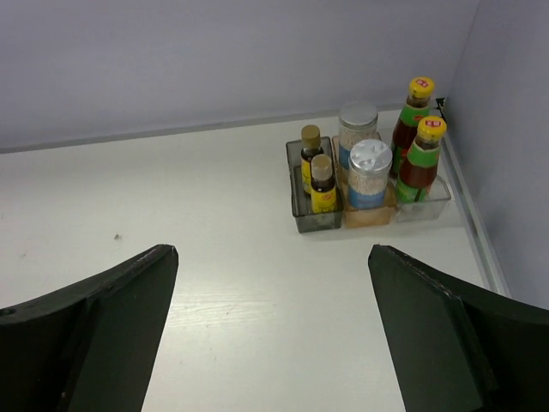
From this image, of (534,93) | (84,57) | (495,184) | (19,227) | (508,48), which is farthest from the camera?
(19,227)

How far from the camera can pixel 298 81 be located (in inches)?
27.17

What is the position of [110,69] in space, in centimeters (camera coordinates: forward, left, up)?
(66.7, 32.1, 26.8)

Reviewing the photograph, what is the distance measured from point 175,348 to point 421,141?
0.460 m

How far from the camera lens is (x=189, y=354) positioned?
0.502m

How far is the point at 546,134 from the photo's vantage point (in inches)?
16.57

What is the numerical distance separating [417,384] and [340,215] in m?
0.446

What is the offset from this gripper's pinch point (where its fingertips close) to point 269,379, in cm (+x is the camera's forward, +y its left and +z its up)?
(31.9, 0.2, -22.3)

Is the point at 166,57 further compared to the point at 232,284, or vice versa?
the point at 166,57

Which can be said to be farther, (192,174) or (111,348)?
(192,174)

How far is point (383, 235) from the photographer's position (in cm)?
55.9

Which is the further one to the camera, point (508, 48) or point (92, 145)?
point (92, 145)

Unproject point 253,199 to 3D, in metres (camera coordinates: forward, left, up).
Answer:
(0.637, 0.034, 0.010)

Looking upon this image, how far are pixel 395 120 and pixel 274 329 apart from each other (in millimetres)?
472

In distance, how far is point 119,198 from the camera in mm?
687

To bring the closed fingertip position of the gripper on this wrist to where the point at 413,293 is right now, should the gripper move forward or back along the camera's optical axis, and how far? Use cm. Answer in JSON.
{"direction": "back", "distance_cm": 4.7}

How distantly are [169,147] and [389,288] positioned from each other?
695 mm

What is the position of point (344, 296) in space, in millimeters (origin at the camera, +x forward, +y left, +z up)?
(515, -111, -140)

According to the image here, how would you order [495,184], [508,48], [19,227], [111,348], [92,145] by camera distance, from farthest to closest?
[92,145], [19,227], [495,184], [508,48], [111,348]

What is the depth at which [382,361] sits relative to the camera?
0.459 metres

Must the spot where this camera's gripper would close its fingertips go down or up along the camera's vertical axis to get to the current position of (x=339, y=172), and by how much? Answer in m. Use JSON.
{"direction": "up", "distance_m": 0.078}

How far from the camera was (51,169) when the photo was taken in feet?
2.515

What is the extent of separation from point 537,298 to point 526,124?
23.9 cm

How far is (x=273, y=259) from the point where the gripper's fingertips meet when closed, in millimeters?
422

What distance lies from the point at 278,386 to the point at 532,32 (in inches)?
22.78

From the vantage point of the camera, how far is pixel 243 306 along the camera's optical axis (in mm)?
530

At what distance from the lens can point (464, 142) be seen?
0.644 meters
